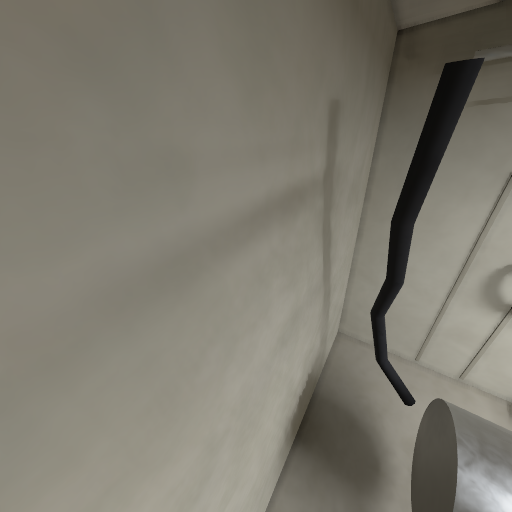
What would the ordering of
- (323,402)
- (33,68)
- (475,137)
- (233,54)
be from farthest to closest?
1. (323,402)
2. (475,137)
3. (233,54)
4. (33,68)

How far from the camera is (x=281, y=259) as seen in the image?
62.3 centimetres

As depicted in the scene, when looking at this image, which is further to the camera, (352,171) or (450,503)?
(352,171)

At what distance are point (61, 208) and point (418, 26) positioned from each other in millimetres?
2011

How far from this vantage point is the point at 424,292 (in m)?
1.826

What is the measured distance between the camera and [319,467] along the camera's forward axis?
154.4 centimetres

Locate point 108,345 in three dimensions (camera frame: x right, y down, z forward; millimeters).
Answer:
(-182, 110, 252)

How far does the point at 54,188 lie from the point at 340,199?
1.103m

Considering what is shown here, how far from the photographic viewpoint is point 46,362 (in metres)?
0.205

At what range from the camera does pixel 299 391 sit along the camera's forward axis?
138.3 centimetres

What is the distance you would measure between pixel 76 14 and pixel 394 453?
2.545 metres

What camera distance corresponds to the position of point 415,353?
2133 mm

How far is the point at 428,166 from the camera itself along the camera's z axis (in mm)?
567

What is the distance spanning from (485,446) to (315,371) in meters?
1.119

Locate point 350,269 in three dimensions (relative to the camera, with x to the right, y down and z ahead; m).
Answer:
(0.982, 0.140, 2.127)

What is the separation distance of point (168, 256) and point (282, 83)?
16.39 inches

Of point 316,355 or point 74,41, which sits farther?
point 316,355

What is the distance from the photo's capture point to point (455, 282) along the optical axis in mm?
1659

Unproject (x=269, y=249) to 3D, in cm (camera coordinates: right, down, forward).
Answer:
(3.6, -1.7, 54.3)

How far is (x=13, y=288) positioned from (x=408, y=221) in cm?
87.2

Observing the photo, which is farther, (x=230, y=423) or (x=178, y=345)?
(x=230, y=423)

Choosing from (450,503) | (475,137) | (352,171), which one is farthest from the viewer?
(475,137)

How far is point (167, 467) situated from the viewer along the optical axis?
15.89 inches
